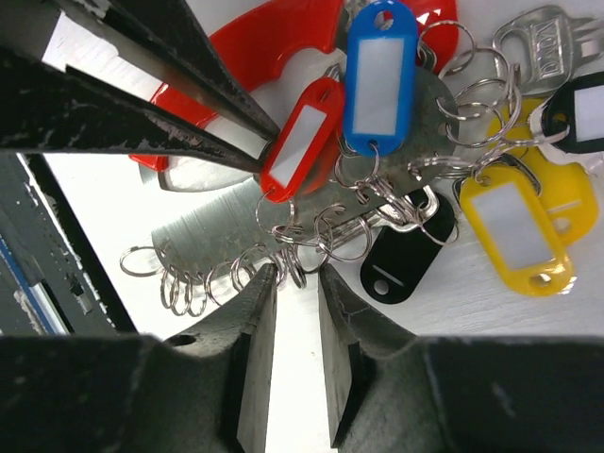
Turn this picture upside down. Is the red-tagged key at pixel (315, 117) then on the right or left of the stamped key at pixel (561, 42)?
right
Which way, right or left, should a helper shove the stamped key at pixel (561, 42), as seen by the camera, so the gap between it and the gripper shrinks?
left
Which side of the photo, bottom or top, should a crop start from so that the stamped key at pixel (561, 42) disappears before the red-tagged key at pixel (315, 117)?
top
